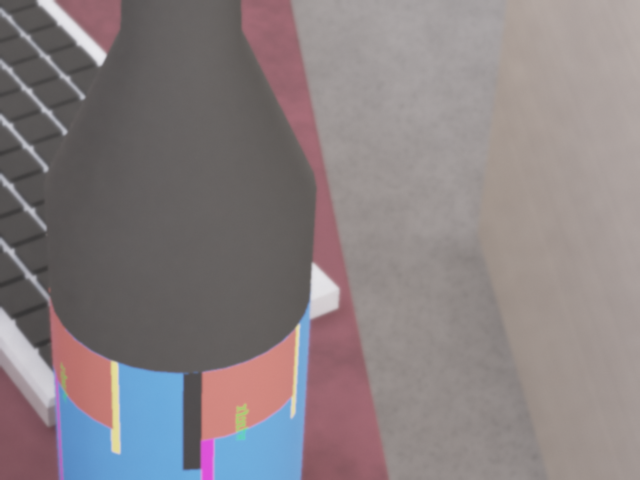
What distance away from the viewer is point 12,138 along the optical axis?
2.761ft

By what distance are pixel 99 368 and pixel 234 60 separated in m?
0.10

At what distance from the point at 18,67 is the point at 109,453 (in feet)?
1.15

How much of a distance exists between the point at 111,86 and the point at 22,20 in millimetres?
410

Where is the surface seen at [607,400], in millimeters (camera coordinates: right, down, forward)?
(223, 124, 1524)

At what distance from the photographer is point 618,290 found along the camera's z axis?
58.25 inches

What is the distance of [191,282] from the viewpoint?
522 mm

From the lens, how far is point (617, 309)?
1.48 meters

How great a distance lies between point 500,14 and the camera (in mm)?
2300

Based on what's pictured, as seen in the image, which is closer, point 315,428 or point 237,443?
point 237,443

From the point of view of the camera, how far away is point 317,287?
2.561 feet

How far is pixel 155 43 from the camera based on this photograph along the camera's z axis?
0.50 meters

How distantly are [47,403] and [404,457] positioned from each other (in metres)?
1.04

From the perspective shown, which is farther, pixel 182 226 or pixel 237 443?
pixel 237 443

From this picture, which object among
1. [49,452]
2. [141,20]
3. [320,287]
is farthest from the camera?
[320,287]

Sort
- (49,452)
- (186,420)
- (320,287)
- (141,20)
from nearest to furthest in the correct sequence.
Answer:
(141,20) → (186,420) → (49,452) → (320,287)

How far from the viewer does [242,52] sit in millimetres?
515

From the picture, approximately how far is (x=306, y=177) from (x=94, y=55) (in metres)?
0.37

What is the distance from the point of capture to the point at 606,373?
152.3 centimetres

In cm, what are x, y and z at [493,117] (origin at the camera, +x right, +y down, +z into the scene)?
(16.6, -11.7, 188.8)

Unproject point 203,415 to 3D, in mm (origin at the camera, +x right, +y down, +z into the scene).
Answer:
(-33, 49, 554)

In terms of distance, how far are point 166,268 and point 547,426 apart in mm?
1238

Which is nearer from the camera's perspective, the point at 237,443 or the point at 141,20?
the point at 141,20
